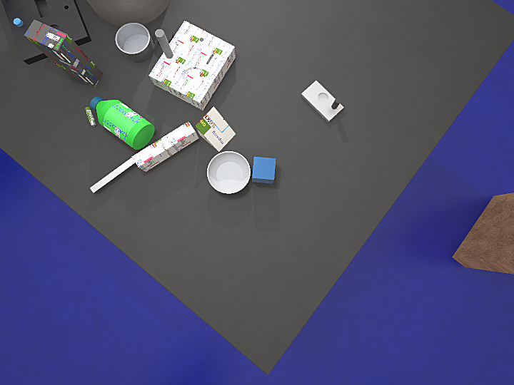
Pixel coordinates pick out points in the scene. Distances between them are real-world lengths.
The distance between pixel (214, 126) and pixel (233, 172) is 0.102 m.
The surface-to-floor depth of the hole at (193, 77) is 0.006 m.
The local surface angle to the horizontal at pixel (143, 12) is 88°.
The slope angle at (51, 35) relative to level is 0°.
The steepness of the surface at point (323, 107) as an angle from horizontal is 0°.
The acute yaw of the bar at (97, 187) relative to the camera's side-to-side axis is 38°.
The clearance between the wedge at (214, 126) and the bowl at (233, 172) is 0.023 m.
